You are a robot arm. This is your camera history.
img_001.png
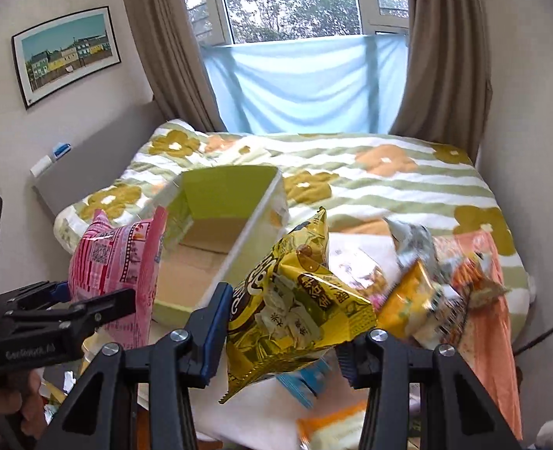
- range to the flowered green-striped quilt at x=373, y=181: 0.872 m
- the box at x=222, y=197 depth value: 0.517 m
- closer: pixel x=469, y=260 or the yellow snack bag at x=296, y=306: the yellow snack bag at x=296, y=306
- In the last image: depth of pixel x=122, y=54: 1.050 m
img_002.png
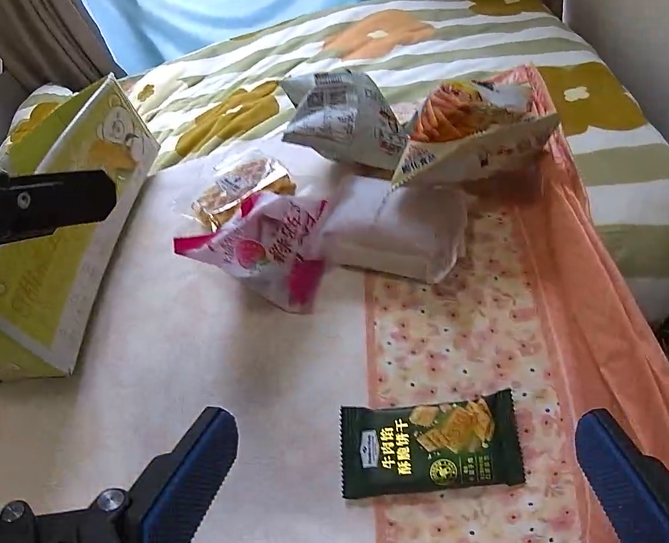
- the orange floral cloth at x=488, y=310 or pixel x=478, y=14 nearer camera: the orange floral cloth at x=488, y=310
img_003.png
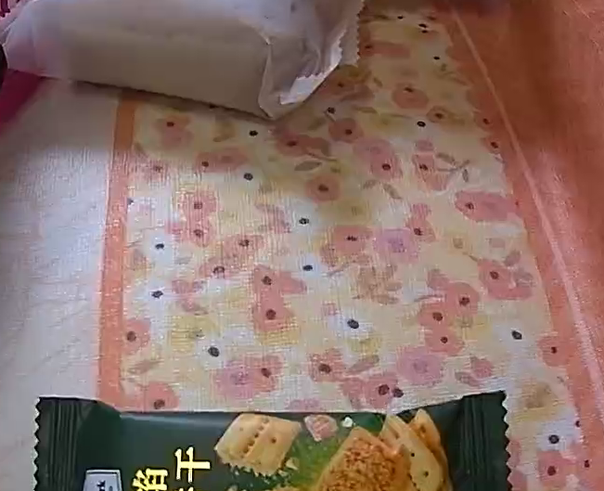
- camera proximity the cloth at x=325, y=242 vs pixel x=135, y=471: pixel x=135, y=471
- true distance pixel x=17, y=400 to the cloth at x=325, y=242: 0.086 m
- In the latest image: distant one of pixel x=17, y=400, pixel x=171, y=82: pixel x=171, y=82
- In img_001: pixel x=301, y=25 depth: 1.081 m
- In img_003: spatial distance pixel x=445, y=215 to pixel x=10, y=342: 0.118 m
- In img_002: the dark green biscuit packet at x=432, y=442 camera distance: 0.191 m
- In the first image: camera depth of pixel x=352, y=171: 0.948 m
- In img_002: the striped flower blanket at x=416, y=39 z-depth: 0.857 m
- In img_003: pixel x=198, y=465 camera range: 0.107 m
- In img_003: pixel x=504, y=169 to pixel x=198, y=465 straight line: 0.119 m
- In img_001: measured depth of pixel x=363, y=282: 0.339 m
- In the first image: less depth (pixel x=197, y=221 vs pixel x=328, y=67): pixel x=197, y=221
